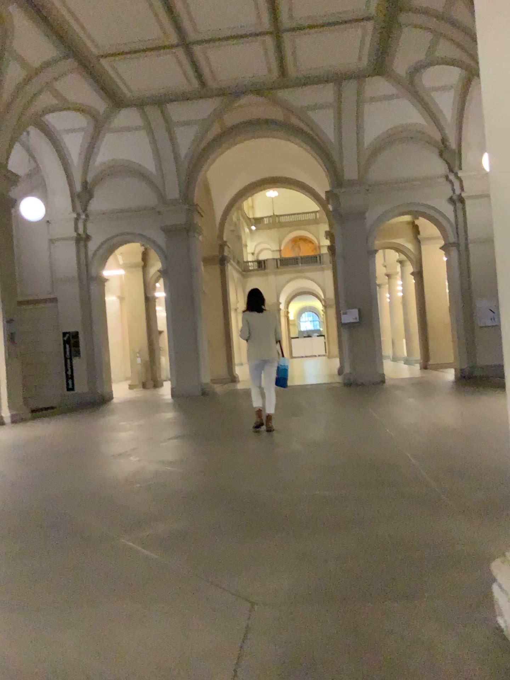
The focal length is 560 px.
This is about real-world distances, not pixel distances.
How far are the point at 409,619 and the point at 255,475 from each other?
2.43 metres

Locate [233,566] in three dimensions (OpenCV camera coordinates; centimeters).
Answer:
(-10, 104, 257)

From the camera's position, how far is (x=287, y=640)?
189 centimetres

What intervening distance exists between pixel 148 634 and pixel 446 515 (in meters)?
1.76

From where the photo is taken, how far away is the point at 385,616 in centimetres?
199

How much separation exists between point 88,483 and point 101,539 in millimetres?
1436

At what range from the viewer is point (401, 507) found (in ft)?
10.7

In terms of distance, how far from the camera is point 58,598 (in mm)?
2371

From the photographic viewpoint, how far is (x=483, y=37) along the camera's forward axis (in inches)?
70.4

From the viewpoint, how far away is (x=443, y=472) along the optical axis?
3.99 m

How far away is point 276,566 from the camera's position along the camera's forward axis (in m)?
2.53

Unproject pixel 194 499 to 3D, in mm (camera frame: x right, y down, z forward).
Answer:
(-416, 1080, 3775)

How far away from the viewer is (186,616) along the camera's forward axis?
212cm

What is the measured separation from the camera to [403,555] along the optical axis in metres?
2.53

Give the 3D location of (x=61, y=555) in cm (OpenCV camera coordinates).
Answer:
(-100, 111, 288)
